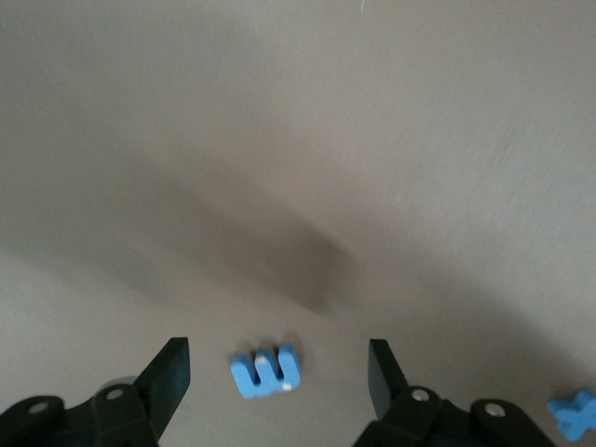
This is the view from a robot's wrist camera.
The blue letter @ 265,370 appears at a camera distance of 0.20 m.
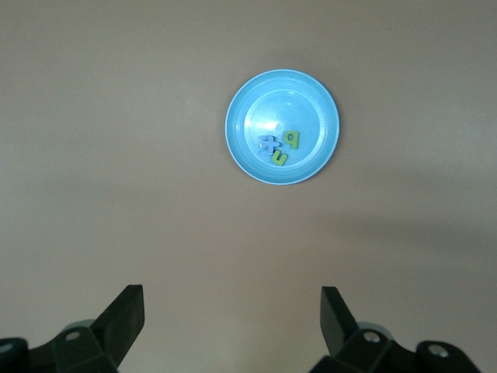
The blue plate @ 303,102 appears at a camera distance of 0.53 m.
